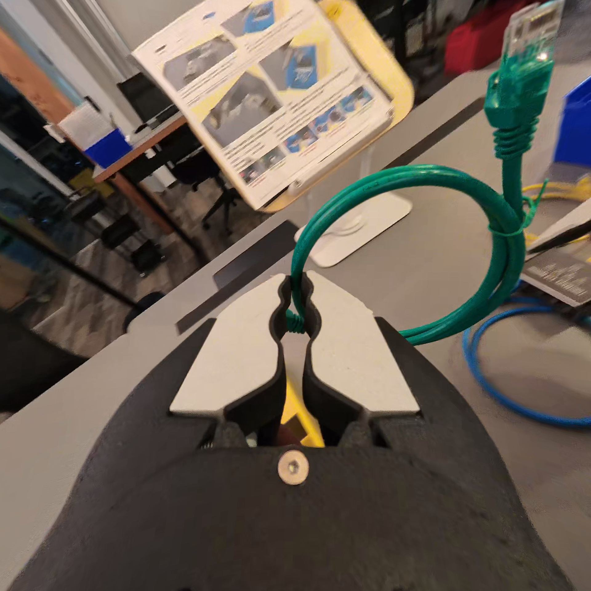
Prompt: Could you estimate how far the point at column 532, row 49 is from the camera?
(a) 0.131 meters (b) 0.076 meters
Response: (b)

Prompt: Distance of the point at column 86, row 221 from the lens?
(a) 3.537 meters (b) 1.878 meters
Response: (b)

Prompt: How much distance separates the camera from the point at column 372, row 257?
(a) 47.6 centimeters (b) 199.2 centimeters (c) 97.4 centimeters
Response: (a)

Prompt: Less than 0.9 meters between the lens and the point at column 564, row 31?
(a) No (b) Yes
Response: (a)

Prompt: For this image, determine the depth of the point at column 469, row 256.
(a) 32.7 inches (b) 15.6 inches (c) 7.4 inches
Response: (b)

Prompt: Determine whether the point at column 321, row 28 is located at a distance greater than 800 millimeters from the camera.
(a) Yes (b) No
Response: (b)

